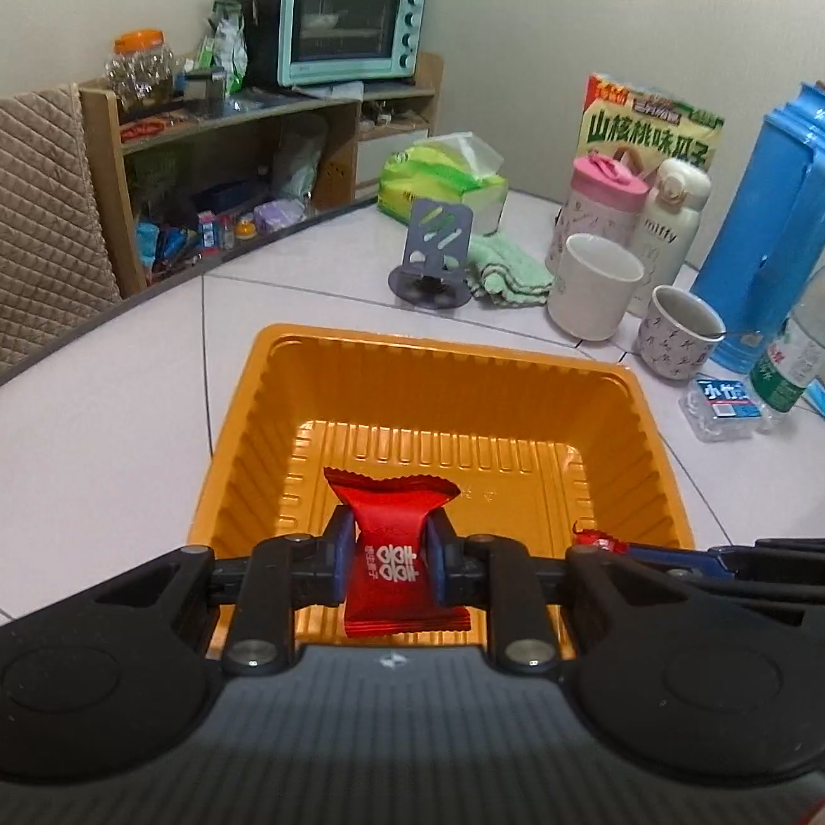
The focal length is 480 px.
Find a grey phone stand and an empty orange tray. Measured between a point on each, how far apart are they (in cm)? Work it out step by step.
Grey phone stand: at (436, 254), depth ≈ 42.8 cm
Empty orange tray: at (252, 406), depth ≈ 26.7 cm
Offset in the image plane ≈ 18.6 cm
Depth offset = 42.8 − 26.7 = 16.1 cm
Total distance = √(offset in the image plane² + depth offset²) = √(18.6² + 16.1²) = 24.6 cm
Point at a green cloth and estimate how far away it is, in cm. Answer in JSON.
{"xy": [506, 273], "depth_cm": 45.6}
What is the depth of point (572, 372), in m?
0.32
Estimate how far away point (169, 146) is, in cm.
102.4
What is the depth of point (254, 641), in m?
0.06
